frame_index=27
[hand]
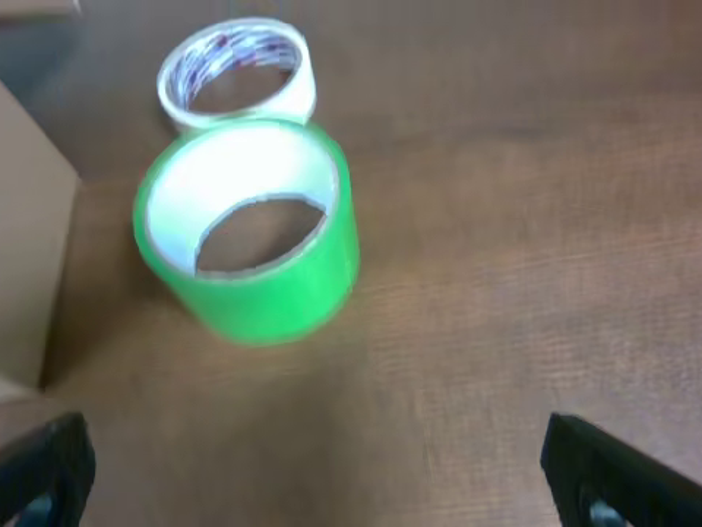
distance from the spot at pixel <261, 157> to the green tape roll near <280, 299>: 8.0 cm
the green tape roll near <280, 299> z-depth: 18.1 cm
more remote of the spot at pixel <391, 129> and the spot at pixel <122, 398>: the spot at pixel <391, 129>
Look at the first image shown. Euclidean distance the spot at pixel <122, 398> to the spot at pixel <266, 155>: 12.8 cm
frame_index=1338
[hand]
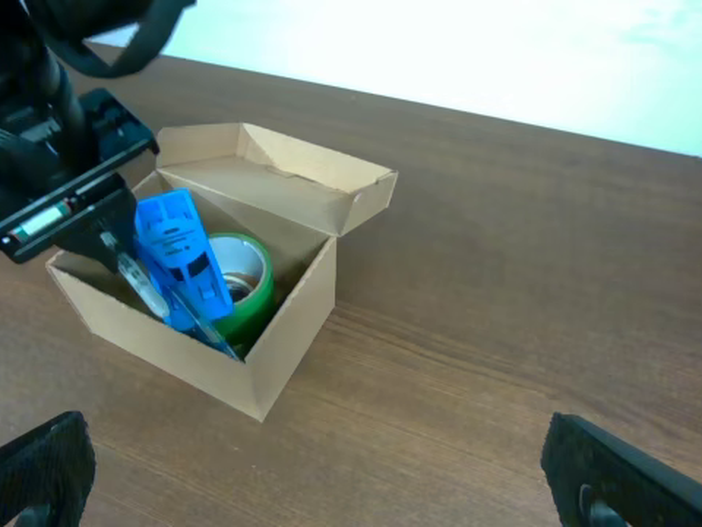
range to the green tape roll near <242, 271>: 43.1 cm
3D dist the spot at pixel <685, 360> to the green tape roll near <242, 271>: 41.3 cm
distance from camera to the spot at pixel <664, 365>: 44.5 cm
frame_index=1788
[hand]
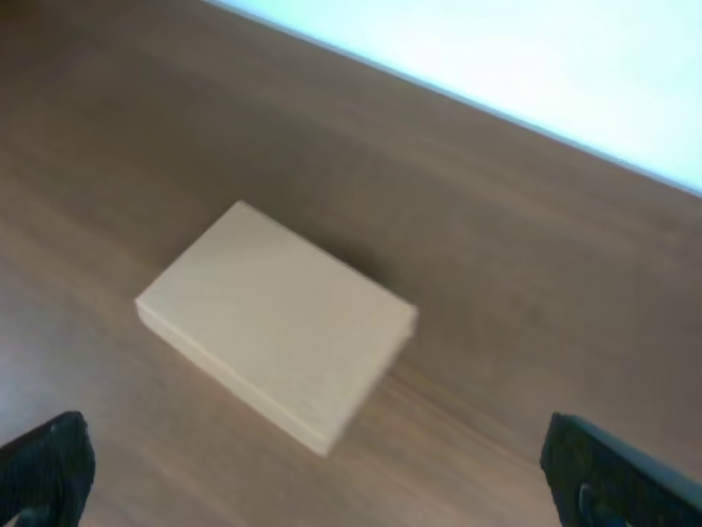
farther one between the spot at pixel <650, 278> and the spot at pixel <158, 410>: the spot at pixel <650, 278>
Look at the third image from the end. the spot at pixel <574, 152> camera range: 24.7 cm
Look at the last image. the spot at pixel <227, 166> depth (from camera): 60.1 cm
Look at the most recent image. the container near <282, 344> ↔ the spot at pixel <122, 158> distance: 38.2 cm
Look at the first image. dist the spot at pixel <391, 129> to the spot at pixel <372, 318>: 11.5 cm
